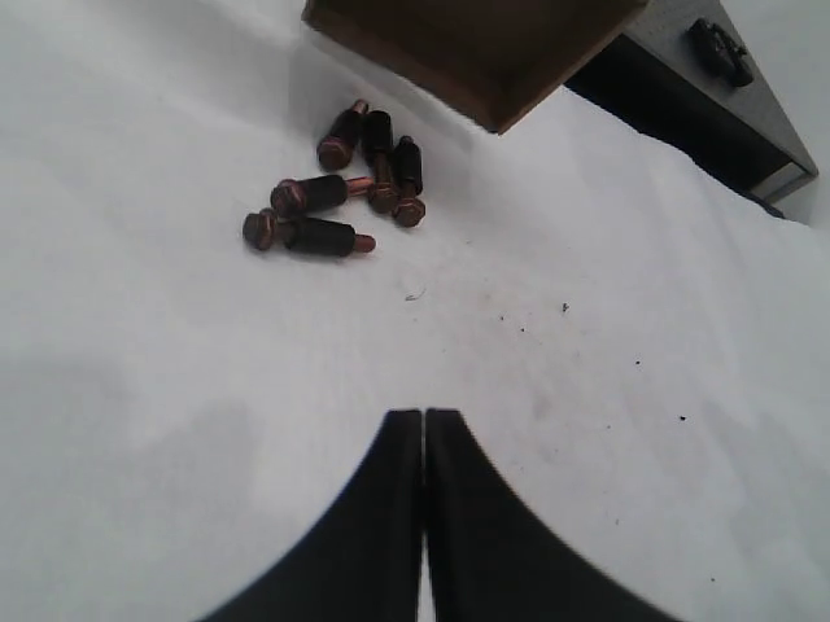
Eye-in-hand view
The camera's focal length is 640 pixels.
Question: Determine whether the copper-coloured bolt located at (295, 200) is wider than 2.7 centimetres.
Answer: nope

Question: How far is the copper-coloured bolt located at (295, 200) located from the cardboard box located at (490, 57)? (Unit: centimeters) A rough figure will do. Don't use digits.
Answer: nineteen centimetres

